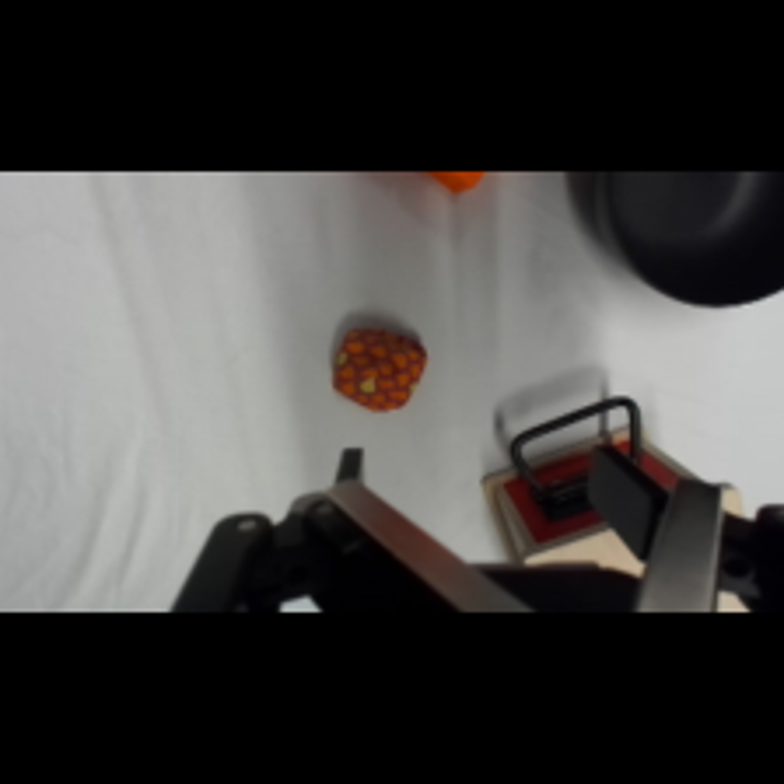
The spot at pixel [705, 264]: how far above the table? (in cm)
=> 2.0 cm
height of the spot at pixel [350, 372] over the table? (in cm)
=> 4.9 cm
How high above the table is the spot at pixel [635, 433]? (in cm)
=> 4.9 cm
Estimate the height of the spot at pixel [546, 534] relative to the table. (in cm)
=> 8.4 cm
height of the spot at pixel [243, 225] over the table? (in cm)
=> 0.0 cm
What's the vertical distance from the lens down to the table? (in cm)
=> 33.8 cm
